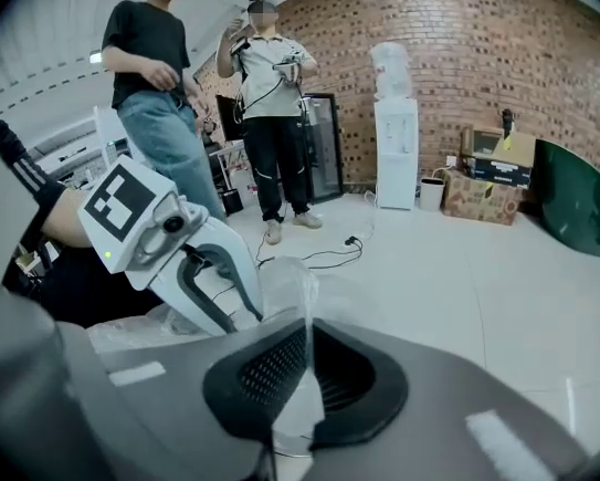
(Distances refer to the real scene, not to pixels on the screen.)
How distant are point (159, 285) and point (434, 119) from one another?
188.4 centimetres

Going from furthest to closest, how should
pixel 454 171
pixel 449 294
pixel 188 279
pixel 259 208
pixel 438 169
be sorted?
pixel 259 208
pixel 438 169
pixel 454 171
pixel 449 294
pixel 188 279

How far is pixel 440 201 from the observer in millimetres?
1062

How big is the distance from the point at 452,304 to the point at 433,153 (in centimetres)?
137.9

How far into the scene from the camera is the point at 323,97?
123.0 cm

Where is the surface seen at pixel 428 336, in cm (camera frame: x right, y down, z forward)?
(42.7, 33.0, 42.6)

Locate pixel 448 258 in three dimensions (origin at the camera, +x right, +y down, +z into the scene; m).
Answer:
(0.768, 0.096, 0.682)

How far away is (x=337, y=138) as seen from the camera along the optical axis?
1.47m

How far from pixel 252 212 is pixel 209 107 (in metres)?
2.27

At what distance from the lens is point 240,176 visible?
2009 millimetres

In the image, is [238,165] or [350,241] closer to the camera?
[350,241]

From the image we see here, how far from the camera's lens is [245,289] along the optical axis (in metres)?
0.16

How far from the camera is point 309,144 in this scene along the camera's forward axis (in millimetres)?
1439

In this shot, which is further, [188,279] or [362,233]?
[362,233]

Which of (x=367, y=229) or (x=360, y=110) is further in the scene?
(x=360, y=110)

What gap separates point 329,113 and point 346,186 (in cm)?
79.4

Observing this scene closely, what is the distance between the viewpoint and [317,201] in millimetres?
1687

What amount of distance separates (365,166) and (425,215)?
2.683 feet

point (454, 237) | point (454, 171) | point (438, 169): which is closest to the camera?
point (454, 237)

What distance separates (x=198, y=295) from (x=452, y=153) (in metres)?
1.88

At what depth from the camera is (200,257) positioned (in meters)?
0.16

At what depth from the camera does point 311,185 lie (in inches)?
63.52

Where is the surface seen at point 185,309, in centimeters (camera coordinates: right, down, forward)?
(-10.6, 6.3, 13.2)
